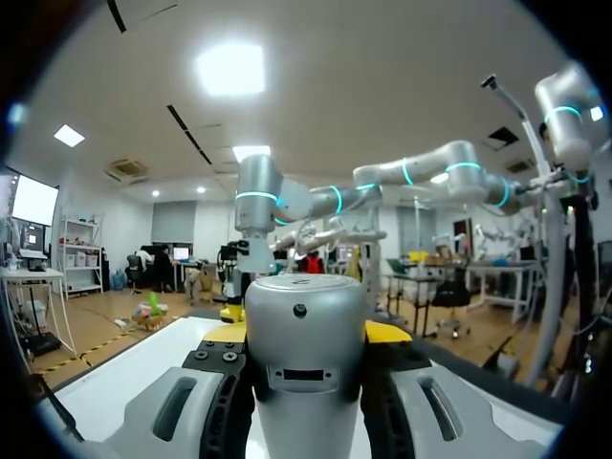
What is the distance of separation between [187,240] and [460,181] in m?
5.532

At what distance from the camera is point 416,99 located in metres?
1.675

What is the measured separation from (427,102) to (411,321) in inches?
110.69

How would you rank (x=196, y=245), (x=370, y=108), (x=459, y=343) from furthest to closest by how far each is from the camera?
(x=196, y=245) → (x=370, y=108) → (x=459, y=343)

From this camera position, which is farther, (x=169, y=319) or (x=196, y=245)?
(x=196, y=245)

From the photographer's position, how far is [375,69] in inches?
53.49

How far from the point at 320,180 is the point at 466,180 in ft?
12.608

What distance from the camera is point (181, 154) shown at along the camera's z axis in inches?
106.29

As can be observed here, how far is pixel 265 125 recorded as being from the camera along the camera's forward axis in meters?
2.345

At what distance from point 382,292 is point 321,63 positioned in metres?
4.147

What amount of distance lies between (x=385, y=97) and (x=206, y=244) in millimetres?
4949

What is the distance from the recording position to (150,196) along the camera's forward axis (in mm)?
4101

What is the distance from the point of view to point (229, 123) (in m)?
2.191

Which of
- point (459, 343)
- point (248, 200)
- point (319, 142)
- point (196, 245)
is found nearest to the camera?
point (248, 200)

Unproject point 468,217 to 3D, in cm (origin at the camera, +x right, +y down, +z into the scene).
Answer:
(465.1, -56.2, 465.2)

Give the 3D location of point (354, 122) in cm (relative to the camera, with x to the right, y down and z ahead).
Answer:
(56.7, -147.8, 229.7)

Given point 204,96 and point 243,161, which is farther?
point 204,96

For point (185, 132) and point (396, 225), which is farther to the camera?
point (396, 225)

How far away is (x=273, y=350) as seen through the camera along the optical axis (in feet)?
0.225

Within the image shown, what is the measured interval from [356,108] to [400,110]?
0.550m

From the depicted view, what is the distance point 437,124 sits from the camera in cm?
202.7

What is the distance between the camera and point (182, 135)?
220.0 centimetres

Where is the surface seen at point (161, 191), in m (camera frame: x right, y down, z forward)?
(-3.726, -1.119, 3.960)
